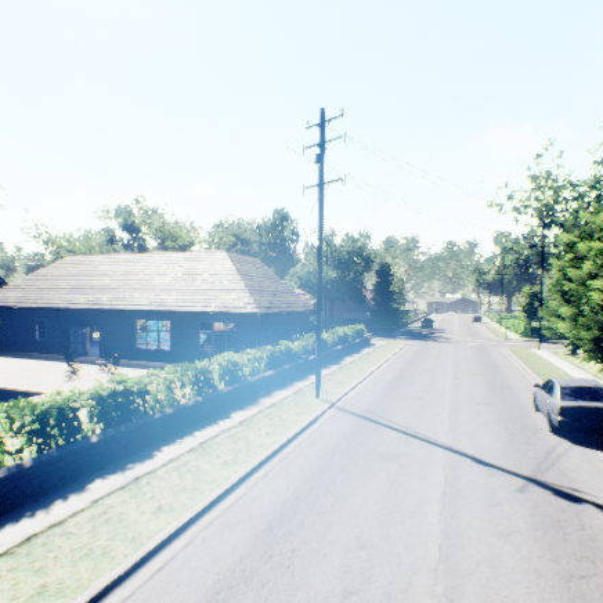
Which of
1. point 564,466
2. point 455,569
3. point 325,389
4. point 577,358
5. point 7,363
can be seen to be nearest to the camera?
point 455,569

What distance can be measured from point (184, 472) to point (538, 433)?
11.4m

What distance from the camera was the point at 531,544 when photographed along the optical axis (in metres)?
7.77

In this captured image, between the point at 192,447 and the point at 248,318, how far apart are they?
1479cm

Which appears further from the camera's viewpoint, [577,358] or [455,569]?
[577,358]

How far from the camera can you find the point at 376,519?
848 cm

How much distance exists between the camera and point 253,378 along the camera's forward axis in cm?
1897

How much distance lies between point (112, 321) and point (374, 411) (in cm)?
2058

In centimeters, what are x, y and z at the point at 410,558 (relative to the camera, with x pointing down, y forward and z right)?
(425, 721, 178)

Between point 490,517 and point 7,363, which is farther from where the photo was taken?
point 7,363

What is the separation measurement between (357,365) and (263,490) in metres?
19.2

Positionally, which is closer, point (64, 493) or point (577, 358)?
point (64, 493)

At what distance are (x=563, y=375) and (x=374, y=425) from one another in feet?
55.2

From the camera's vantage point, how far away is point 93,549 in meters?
6.94

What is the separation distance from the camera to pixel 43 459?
8999 millimetres

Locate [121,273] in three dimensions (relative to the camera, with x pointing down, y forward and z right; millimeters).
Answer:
(-2045, 33302, -13809)

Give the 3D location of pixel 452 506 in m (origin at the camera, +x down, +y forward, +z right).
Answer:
(4.27, 9.11, 3.11)

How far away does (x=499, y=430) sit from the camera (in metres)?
14.8

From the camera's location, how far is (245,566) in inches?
269

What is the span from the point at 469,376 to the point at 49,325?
95.0ft

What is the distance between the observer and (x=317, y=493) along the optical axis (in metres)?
9.59

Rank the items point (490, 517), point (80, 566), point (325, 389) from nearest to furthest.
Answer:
point (80, 566) → point (490, 517) → point (325, 389)

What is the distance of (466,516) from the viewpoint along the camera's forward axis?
8713 mm
